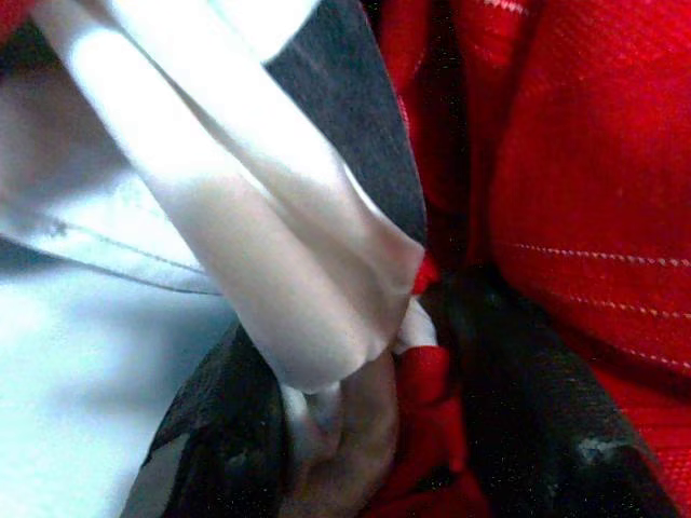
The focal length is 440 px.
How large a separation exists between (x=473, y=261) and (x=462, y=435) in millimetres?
33

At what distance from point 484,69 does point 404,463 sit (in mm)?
68

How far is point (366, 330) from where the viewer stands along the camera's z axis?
0.07m

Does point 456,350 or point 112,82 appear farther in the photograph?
point 456,350

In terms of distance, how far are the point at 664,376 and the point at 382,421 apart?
4.4 centimetres

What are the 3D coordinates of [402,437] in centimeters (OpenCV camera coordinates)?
(1.1, 3.3, 7.9)

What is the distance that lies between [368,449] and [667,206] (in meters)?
0.06

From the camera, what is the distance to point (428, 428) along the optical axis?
7.8cm

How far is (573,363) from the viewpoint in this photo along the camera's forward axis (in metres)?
0.06

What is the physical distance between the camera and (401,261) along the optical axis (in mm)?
76

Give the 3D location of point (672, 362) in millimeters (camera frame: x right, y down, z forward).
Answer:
(48, 15, 63)

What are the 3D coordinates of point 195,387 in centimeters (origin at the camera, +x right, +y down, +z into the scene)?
(-2.1, 1.9, 6.2)

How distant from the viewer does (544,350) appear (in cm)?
6.4

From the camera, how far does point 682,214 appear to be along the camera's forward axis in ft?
0.18

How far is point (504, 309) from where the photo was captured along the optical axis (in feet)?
0.24

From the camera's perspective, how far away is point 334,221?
2.57 inches

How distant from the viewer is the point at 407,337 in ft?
0.28

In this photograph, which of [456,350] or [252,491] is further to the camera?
[456,350]

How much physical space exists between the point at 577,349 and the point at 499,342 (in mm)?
13
